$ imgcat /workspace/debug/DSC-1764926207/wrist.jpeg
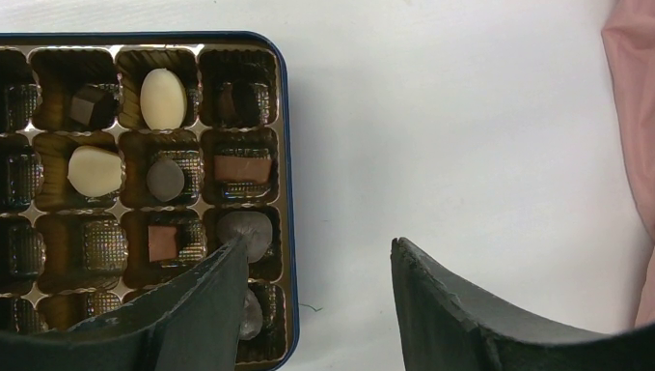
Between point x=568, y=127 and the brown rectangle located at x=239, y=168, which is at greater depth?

point x=568, y=127

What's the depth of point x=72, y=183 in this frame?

24.0cm

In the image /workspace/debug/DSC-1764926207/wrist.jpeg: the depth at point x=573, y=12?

31.3cm

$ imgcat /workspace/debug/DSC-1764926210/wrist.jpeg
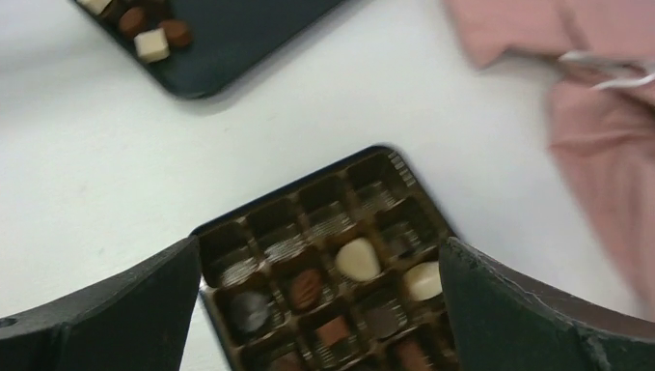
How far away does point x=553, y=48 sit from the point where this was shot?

39.9cm

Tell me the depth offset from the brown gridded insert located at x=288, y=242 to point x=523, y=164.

5.2cm

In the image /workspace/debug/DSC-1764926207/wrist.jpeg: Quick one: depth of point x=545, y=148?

30.4cm

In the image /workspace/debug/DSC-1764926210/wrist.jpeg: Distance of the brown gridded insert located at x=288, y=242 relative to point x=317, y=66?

19.7cm

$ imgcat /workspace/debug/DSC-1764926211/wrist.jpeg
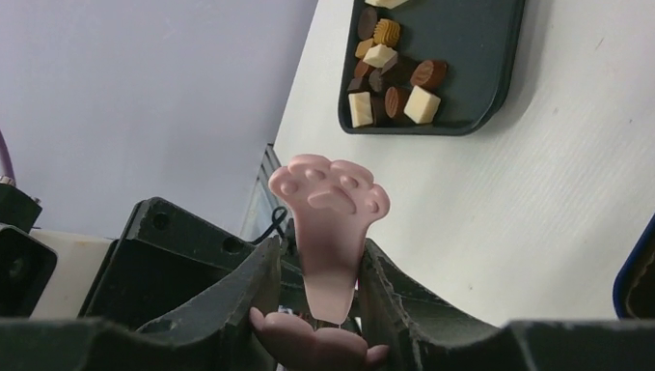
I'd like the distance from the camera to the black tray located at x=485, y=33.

33.3cm

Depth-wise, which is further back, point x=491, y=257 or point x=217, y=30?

point x=217, y=30

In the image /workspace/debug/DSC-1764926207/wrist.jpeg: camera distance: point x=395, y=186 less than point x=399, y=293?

no

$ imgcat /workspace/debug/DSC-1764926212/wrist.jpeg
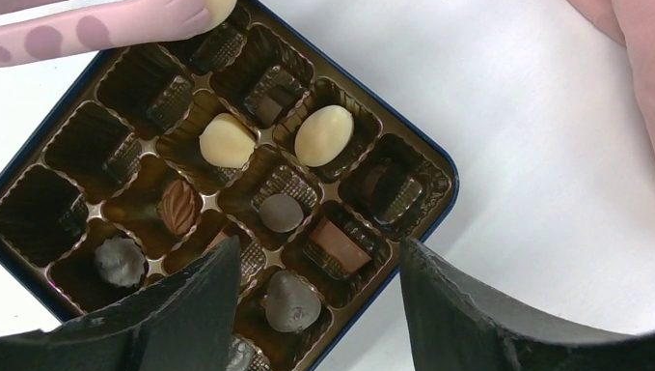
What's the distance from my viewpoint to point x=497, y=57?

25.3cm

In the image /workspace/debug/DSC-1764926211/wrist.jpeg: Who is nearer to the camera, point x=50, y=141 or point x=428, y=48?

point x=428, y=48

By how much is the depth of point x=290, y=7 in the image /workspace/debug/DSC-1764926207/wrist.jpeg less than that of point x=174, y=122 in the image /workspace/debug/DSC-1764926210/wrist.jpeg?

11.7cm

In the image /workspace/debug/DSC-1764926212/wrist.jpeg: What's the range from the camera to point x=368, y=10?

25.9cm

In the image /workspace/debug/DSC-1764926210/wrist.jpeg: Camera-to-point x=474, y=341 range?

11.3cm

